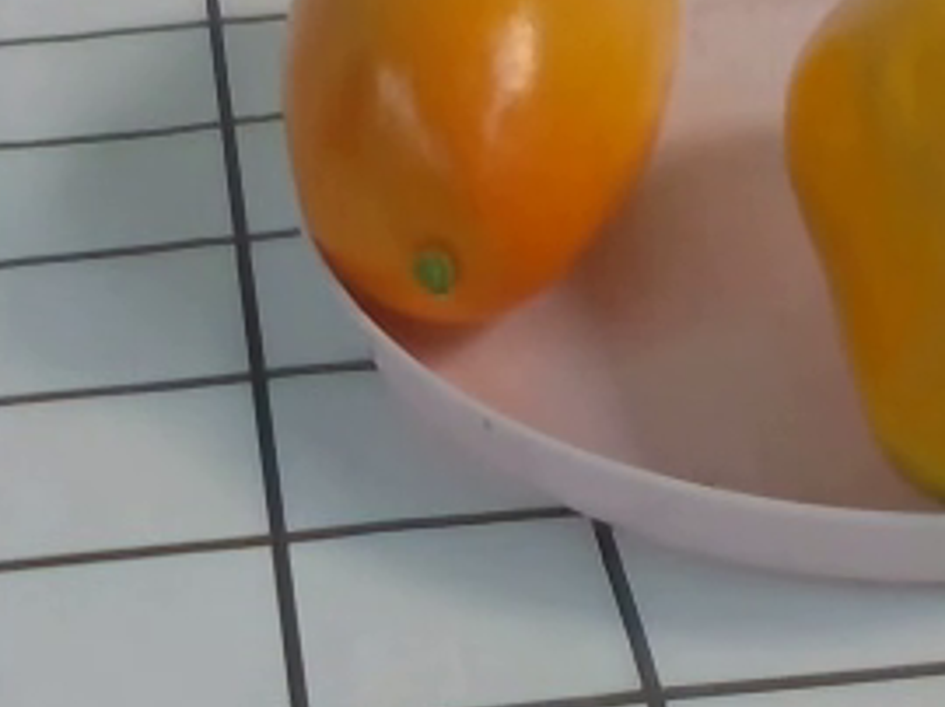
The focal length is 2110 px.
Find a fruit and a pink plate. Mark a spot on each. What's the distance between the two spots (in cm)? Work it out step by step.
Fruit: at (484, 29), depth ≈ 30.7 cm
Pink plate: at (670, 390), depth ≈ 33.4 cm
Difference across the image ≈ 6.0 cm
Depth difference = 33.4 - 30.7 = 2.7 cm
Distance = sqrt(difference across the image^2 + depth difference^2) = sqrt(6.0^2 + 2.7^2) = 6.6 cm
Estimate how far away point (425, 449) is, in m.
0.331
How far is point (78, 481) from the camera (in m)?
0.333
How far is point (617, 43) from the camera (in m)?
0.319
